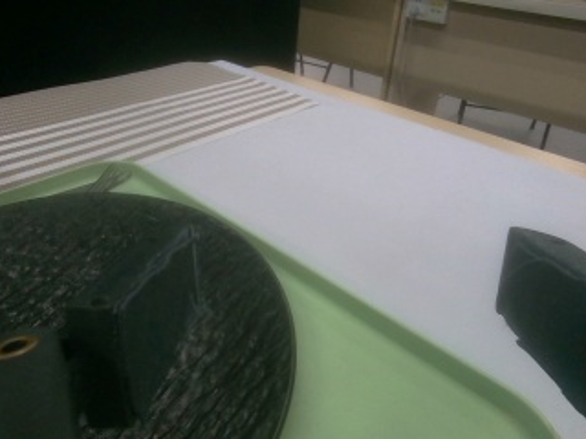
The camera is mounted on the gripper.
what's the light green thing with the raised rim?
it's a tray.

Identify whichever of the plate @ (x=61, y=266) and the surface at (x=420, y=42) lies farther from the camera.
the surface at (x=420, y=42)

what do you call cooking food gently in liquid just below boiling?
simmering

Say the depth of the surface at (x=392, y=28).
1453 millimetres

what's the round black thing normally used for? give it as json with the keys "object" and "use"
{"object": "plate", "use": "serving food"}

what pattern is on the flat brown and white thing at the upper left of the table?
brown and white stripes

